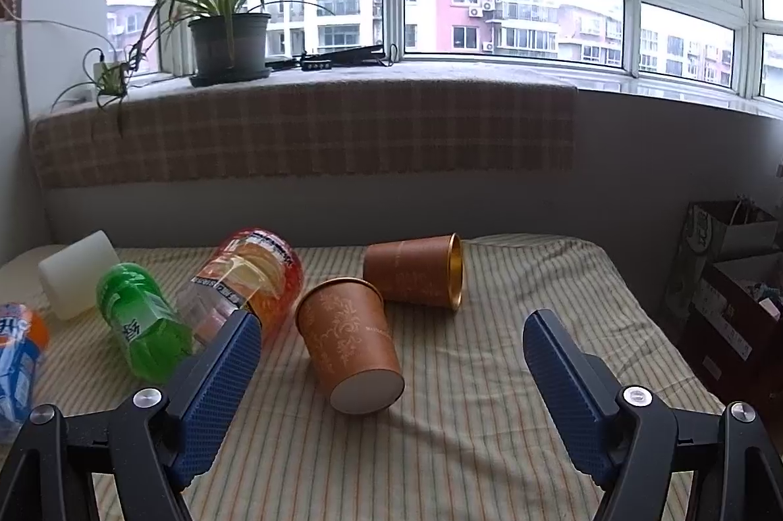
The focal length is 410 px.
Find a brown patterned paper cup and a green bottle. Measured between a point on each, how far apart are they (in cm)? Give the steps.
Brown patterned paper cup: at (340, 316), depth ≈ 26.7 cm
Green bottle: at (131, 302), depth ≈ 27.4 cm
Difference in the image plane ≈ 17.7 cm
Depth difference = 27.4 - 26.7 = 0.7 cm
Distance = √(difference in the image plane² + depth difference²) = √(17.7² + 0.7²) = 17.7 cm
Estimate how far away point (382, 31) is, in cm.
121.3
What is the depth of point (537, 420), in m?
0.240
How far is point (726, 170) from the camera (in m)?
0.603
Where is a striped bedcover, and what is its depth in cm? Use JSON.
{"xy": [446, 506], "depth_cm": 18.5}
